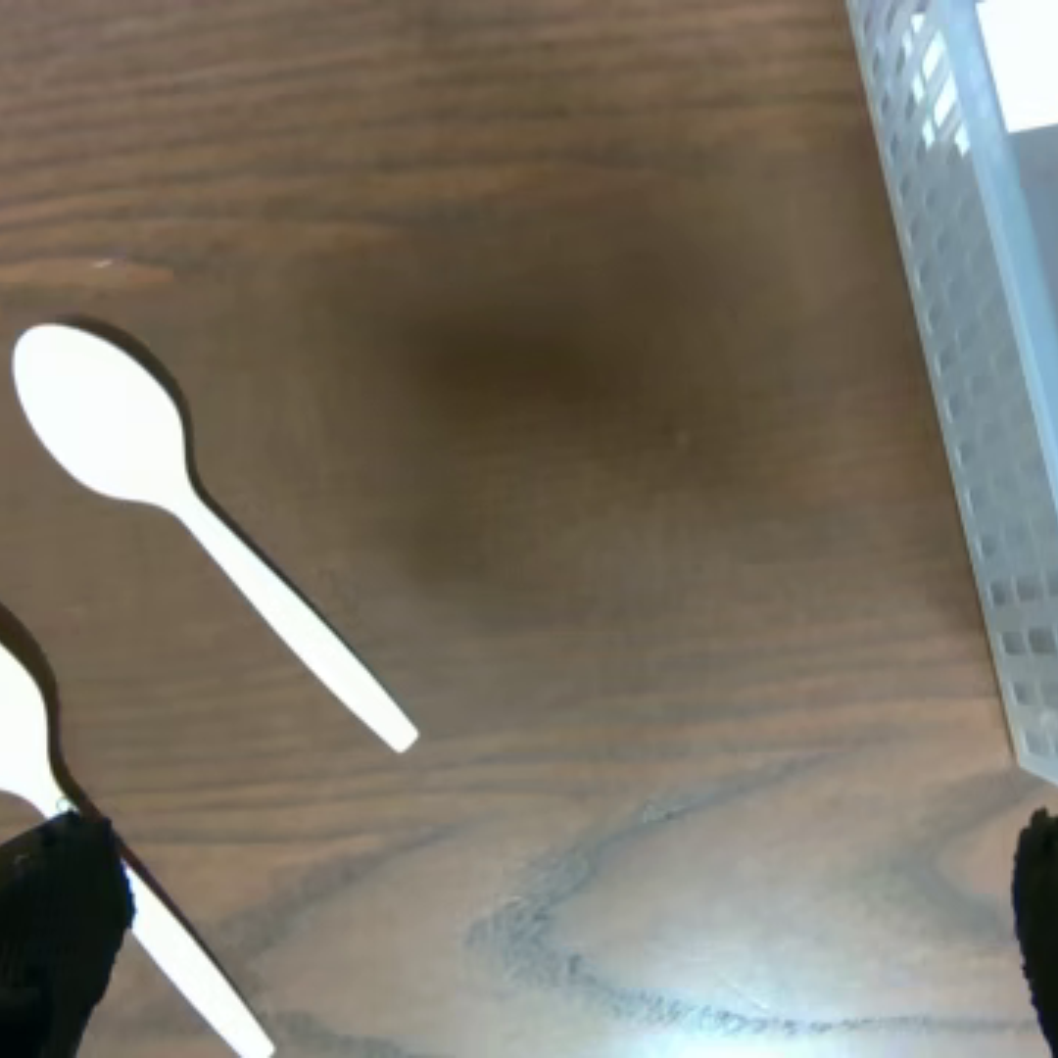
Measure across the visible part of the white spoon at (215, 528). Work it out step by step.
Actual size: about 17.4 cm
Edges: (22, 335), (413, 726)
Apparent size = sqrt((413 - 22)^2 + (726 - 335)^2) = 553 px
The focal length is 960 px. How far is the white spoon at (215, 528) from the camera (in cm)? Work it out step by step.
Distance from the camera = focal length * actual size / apparent size = 960 * 17.4 / 553 = 30.2 cm
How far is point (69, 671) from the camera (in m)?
0.289
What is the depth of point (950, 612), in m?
0.277
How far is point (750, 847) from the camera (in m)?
0.271
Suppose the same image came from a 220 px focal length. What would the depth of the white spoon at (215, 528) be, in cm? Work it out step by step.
Distance from the camera = focal length * actual size / apparent size = 220 * 17.4 / 553 = 6.9 cm
